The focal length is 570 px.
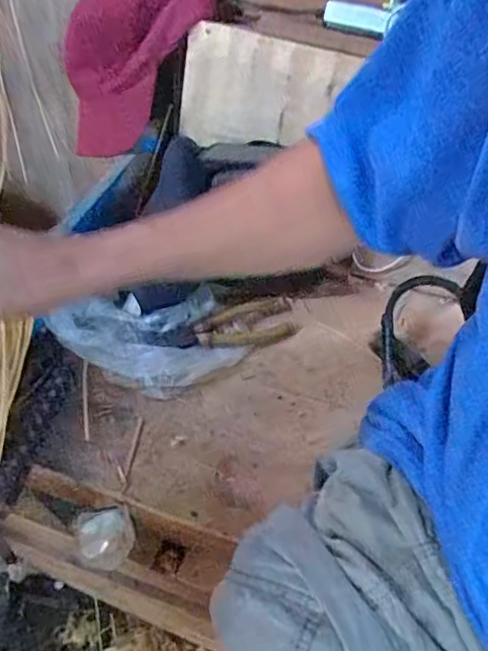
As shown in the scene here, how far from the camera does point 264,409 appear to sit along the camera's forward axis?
57.6 cm

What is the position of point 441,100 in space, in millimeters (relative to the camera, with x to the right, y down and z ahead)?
(107, -121, 309)

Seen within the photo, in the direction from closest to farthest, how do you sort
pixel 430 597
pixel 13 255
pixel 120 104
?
1. pixel 430 597
2. pixel 13 255
3. pixel 120 104

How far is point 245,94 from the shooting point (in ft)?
2.271

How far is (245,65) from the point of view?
0.674 metres

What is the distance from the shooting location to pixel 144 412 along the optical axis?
568 mm

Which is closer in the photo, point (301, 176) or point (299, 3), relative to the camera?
point (301, 176)

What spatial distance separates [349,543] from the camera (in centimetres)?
36.4

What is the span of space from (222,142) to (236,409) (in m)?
0.349

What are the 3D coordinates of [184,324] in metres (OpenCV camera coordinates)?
(-0.063, 0.000, 0.606)

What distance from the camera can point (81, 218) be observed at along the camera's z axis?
660 mm

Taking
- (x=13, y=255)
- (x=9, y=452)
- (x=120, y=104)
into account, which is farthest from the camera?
(x=120, y=104)

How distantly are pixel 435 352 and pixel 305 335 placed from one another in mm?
147

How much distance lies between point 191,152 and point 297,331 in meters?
0.246

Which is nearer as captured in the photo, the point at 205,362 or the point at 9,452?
the point at 9,452

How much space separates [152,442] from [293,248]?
252 millimetres

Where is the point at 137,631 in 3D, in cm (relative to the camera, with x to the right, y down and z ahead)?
(-12.9, 36.9, 67.6)

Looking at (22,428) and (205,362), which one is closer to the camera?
(22,428)

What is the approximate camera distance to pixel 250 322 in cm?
66.0

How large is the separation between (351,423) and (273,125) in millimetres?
379

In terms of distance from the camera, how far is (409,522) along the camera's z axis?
1.172 ft

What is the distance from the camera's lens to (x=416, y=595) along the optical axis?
0.336m

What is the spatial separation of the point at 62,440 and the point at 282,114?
0.458 meters
